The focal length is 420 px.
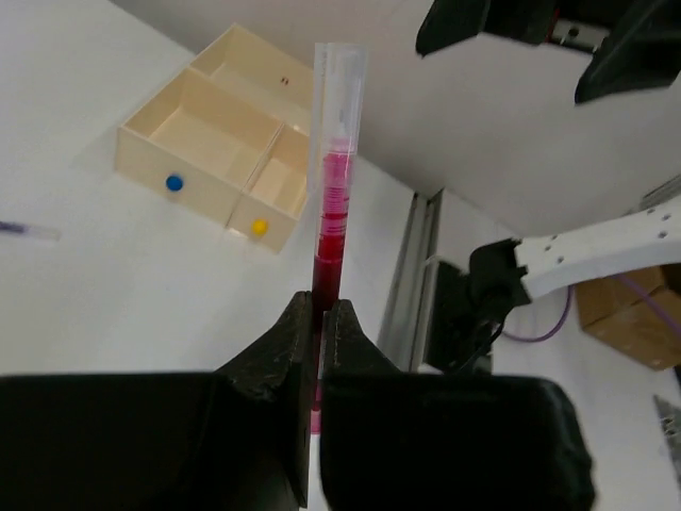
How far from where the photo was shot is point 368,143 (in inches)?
31.37

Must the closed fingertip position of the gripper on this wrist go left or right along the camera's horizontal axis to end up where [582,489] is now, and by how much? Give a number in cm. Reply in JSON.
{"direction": "right", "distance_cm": 2.3}

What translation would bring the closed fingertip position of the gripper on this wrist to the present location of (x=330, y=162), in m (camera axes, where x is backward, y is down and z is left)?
(0.030, -0.044, -0.003)

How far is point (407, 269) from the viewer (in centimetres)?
65.3

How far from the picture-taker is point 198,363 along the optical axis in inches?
16.75

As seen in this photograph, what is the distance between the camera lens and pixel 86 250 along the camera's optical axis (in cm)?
43.6

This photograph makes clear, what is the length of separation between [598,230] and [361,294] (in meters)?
0.300

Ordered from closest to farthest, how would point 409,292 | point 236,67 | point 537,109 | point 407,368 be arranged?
point 407,368
point 409,292
point 537,109
point 236,67

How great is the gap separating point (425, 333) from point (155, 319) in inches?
13.65

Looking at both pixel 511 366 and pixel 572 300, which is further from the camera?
pixel 572 300

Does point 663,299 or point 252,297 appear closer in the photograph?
point 252,297

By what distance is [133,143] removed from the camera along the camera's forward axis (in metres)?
0.465

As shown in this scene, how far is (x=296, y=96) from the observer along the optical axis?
737 mm

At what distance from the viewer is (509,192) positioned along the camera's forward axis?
793 millimetres

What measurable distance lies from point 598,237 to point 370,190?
35.9 cm

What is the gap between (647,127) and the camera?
0.651 meters

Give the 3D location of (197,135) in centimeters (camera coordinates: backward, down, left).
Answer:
(-59.6, -17.7, 20.5)

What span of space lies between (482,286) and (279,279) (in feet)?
0.850

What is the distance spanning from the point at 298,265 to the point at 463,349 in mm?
261

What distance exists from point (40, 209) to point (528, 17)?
480mm

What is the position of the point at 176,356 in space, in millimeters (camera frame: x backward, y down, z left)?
(-419, 97, 166)

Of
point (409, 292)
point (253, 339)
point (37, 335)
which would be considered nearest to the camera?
point (37, 335)

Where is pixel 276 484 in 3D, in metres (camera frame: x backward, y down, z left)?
(-0.070, 0.038, 0.011)

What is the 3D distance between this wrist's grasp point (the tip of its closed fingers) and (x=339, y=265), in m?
0.021

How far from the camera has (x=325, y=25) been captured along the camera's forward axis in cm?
66.7

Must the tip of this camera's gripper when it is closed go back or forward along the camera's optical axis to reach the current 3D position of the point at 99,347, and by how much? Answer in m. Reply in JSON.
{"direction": "forward", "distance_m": 0.242}

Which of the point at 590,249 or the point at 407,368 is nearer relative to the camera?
the point at 590,249
